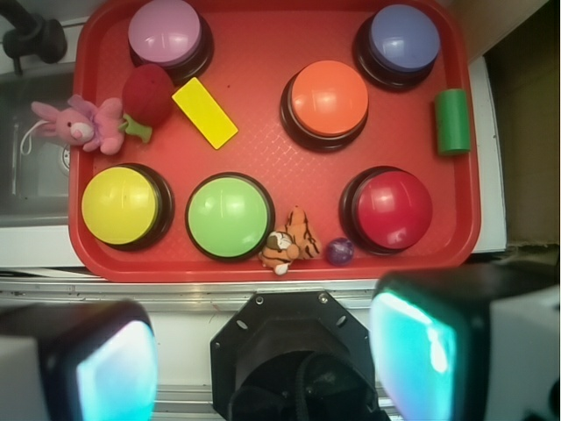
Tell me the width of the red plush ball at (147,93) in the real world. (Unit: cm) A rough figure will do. 5 cm
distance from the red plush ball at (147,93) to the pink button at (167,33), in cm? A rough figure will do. 6 cm
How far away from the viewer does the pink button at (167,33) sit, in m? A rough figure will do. 0.26 m
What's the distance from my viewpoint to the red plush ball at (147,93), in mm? 255 mm
